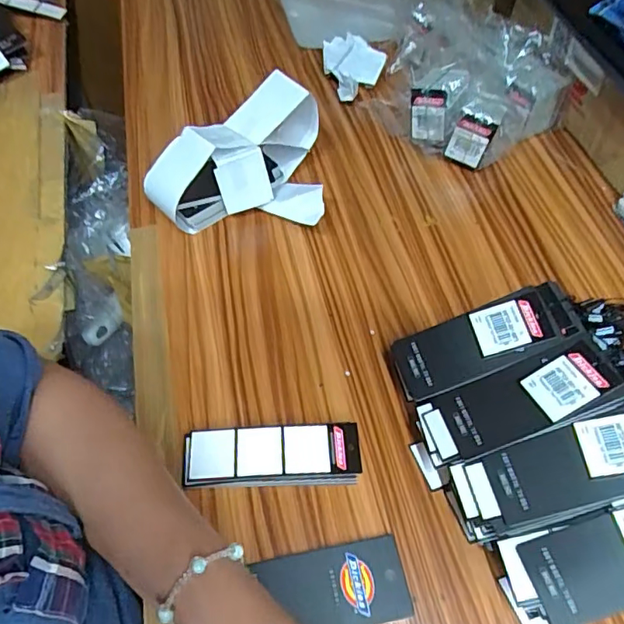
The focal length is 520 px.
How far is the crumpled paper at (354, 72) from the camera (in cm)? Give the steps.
Edge pixels: (348, 33), (348, 102)
True size: about 7.8 cm
Size in the image = 102 - 33 = 69 px
Distance from the camera = focal length * true size / size in the image = 520 * 7.8 / 69 = 58.8 cm
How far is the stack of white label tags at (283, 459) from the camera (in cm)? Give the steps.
Edge pixels: (182, 459), (360, 451)
True size: about 12.6 cm
Size in the image = sqrt((360 - 182)^2 + (459 - 451)^2) = 178 px
Distance from the camera = focal length * true size / size in the image = 520 * 12.6 / 178 = 36.8 cm
